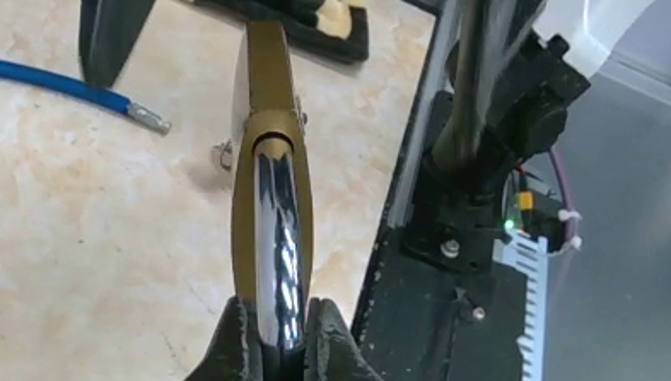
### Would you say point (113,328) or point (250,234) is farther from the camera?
Point (113,328).

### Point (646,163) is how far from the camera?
~0.723 m.

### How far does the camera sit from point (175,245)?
~0.474 m.

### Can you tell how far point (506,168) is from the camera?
~0.548 m.

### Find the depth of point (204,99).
~0.573 m.

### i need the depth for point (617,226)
~0.643 m.

